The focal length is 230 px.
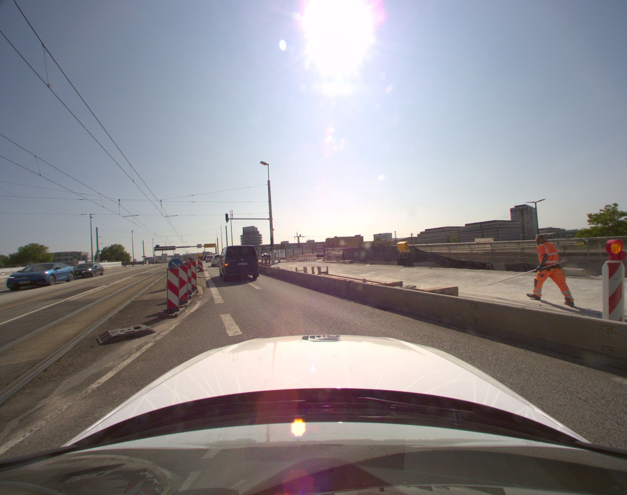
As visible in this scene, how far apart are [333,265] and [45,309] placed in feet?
53.1

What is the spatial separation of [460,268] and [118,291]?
16878mm

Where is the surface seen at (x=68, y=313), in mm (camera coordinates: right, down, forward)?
(-7206, 1919, 6779)

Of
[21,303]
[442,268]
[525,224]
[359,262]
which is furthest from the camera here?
[525,224]

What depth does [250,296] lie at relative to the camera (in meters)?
8.21

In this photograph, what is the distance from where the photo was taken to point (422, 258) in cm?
1603

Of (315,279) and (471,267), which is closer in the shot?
(315,279)

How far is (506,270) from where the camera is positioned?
11.9 metres

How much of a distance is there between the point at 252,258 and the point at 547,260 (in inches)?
444

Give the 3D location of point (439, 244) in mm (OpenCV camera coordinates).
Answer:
(7727, -122, 14920)

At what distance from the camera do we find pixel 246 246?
1243 cm

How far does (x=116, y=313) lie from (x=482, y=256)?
15.9 meters

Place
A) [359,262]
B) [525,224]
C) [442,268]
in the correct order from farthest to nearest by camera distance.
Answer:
[525,224] > [359,262] > [442,268]

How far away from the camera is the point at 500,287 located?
25.8 feet

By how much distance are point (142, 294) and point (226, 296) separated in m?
3.62

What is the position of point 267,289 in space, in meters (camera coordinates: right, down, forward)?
(-2.05, 1.75, 9.52)

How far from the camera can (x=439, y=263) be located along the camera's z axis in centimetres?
1501

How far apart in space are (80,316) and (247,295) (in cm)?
447

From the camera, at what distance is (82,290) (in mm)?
11828

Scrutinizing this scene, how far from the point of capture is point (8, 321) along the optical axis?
20.5 ft

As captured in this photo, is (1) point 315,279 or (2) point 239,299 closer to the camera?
(2) point 239,299

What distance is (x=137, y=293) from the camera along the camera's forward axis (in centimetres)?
969

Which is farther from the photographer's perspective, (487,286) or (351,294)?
(487,286)
